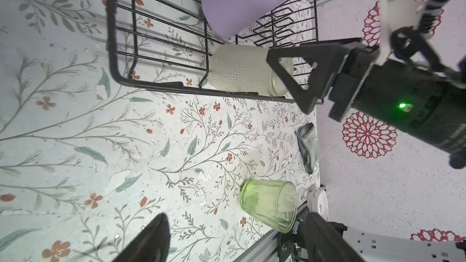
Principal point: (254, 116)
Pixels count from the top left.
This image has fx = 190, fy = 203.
x, y, z in cm of the green cup relative to the camera (x right, y down, z forward)?
4.9, 13.5, 33.2
